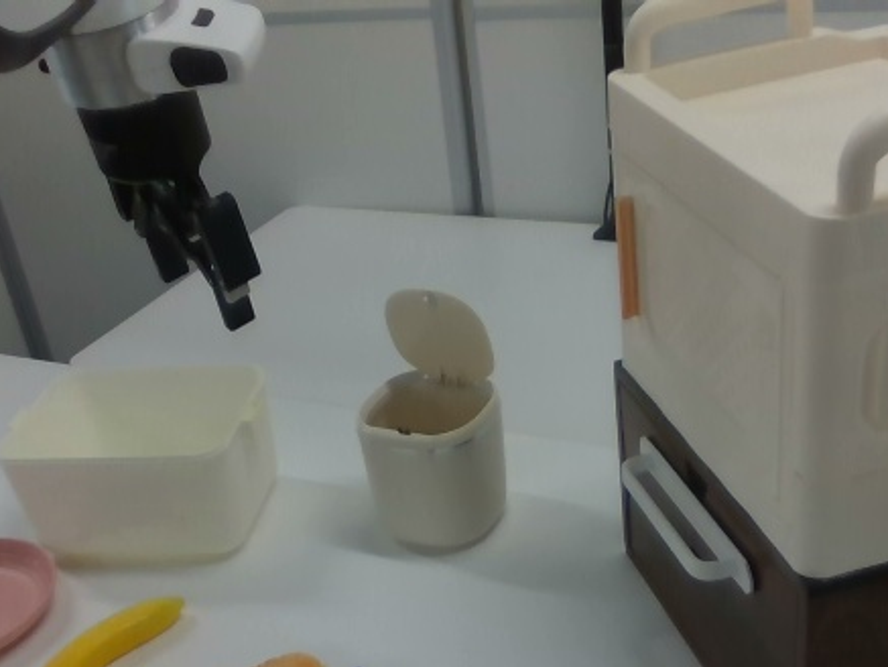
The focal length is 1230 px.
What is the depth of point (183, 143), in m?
0.78
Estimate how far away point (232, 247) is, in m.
0.80
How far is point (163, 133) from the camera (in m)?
0.77
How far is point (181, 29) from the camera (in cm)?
72.6
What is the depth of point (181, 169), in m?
0.79
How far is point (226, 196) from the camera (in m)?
0.78
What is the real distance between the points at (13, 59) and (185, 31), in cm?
11.3
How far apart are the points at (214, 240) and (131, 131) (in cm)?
8.2
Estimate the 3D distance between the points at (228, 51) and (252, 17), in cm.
4.4
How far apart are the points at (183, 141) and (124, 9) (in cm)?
9.2
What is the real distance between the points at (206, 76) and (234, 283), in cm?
13.3
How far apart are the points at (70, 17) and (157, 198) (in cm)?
16.5
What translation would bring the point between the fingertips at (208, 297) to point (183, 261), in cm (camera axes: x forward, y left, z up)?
2.4, 2.3, 3.1
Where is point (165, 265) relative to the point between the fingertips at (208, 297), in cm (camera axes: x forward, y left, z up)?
1.6, 3.4, 2.6
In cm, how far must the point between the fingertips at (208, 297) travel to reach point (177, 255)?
4.7
